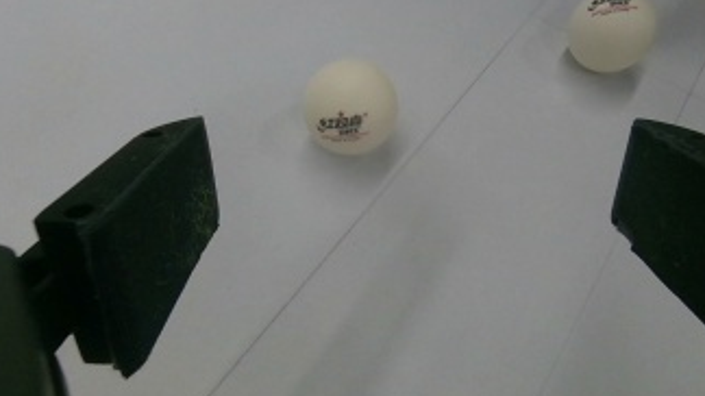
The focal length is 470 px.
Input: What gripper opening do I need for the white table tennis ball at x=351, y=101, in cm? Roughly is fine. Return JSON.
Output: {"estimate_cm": 4}
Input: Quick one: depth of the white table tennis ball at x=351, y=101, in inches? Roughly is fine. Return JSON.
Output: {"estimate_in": 7}
